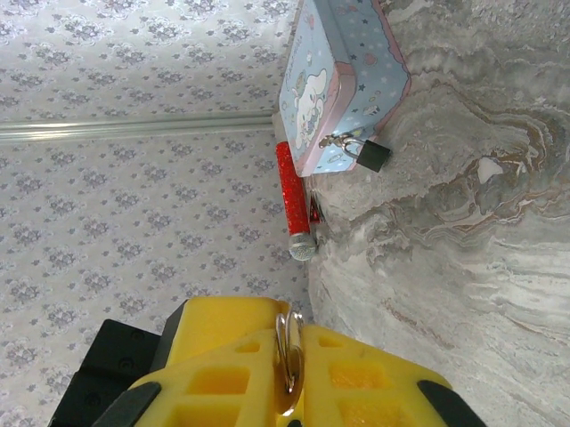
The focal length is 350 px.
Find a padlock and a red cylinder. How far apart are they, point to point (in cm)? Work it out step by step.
Padlock: pixel (372, 156), depth ≈ 37.3 cm
Red cylinder: pixel (291, 184), depth ≈ 65.9 cm
Difference across the image ≈ 8.3 cm
Depth difference = 65.9 - 37.3 = 28.6 cm
Distance = √(difference across the image² + depth difference²) = √(8.3² + 28.6²) = 29.8 cm
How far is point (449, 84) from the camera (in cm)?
28.0
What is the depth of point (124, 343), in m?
0.157
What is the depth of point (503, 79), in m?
0.232
